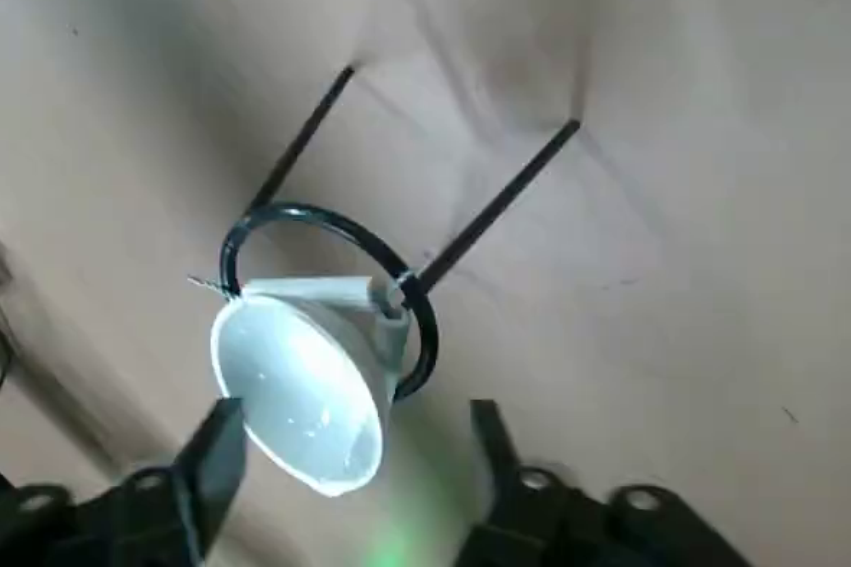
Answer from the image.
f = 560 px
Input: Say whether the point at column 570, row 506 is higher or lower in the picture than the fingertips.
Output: lower
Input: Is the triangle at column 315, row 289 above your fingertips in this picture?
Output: yes
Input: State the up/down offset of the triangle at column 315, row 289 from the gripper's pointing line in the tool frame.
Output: 3.4 cm up
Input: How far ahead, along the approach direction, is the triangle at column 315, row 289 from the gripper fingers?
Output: 1.3 cm
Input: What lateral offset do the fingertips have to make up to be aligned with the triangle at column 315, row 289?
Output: 1.4 cm to the left
